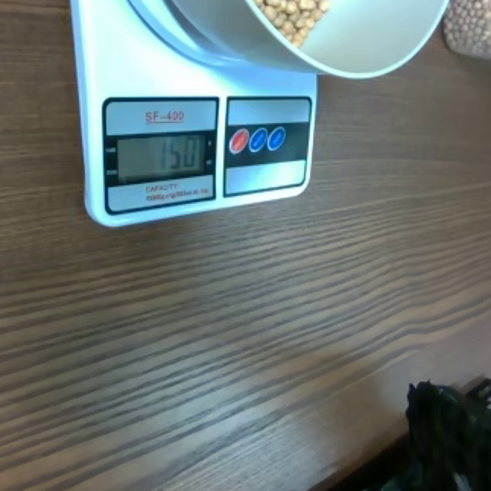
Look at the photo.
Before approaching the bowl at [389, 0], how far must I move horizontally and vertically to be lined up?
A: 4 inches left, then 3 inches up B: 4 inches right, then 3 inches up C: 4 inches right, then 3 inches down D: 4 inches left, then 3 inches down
B

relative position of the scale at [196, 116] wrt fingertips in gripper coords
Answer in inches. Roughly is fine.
0 inches right, then 1 inch up, then 7 inches forward

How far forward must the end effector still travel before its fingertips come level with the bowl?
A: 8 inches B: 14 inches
A

